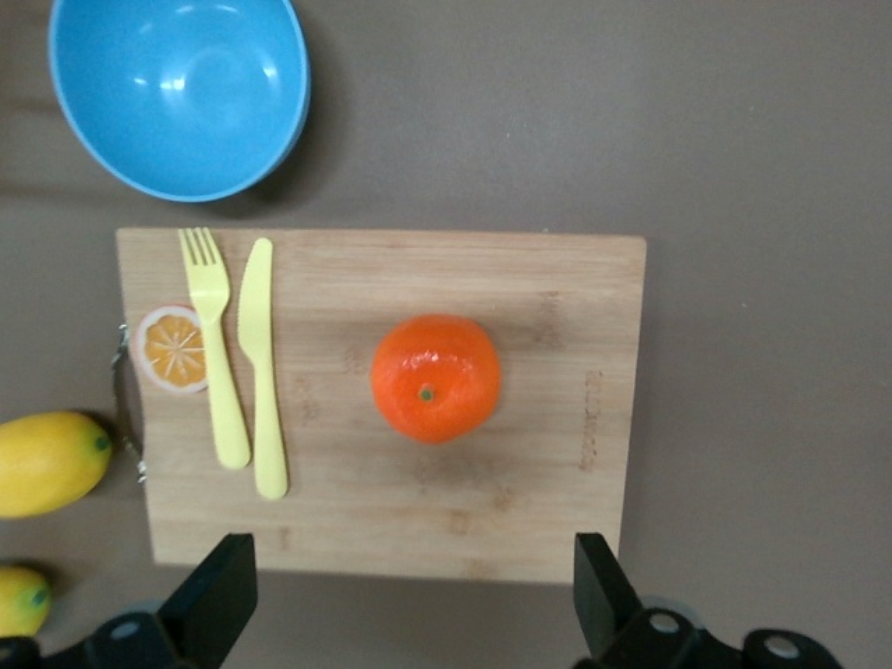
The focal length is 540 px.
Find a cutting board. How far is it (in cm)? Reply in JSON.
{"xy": [491, 505], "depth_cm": 36.4}
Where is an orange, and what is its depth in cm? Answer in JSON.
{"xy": [435, 365], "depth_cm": 28.6}
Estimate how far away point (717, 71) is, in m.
0.316
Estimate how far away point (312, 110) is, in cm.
33.1
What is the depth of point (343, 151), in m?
0.334
